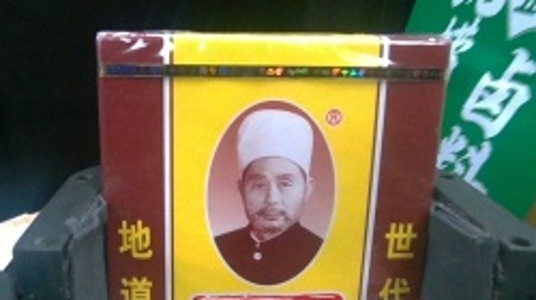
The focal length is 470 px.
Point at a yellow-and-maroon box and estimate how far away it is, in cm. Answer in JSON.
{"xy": [271, 131], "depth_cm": 7.9}
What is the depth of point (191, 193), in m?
0.082
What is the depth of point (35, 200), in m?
1.224
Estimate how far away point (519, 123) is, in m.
0.125
